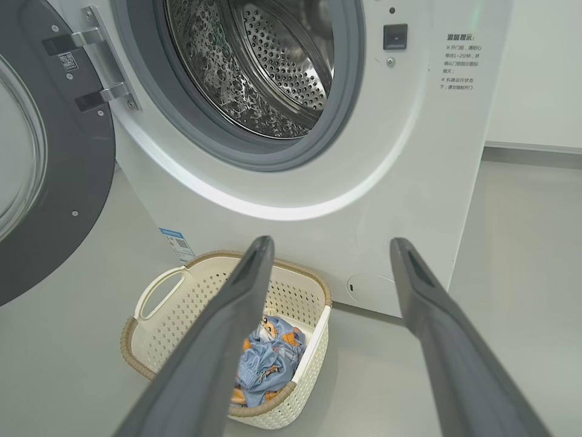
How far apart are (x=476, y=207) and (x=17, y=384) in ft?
3.512

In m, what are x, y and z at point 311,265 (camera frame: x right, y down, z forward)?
(0.034, 0.078, 0.497)

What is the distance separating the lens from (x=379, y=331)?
0.514 meters

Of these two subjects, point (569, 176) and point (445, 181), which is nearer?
point (445, 181)

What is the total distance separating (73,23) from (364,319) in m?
0.566

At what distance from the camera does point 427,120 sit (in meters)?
0.273

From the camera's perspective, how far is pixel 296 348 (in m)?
0.456

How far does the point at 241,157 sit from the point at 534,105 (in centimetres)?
77.0

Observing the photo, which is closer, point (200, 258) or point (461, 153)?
point (461, 153)

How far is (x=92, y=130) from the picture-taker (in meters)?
0.342

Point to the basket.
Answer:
(187, 316)

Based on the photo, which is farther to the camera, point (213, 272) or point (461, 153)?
point (213, 272)

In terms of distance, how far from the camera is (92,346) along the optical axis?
0.650 m

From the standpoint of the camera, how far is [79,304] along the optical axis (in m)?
0.767

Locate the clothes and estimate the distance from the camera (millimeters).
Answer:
[269,363], 412 millimeters

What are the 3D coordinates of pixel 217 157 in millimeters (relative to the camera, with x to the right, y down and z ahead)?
(-107, -89, 449)

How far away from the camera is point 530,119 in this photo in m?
0.723

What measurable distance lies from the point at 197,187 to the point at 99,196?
0.145 m

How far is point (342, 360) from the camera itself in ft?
1.600
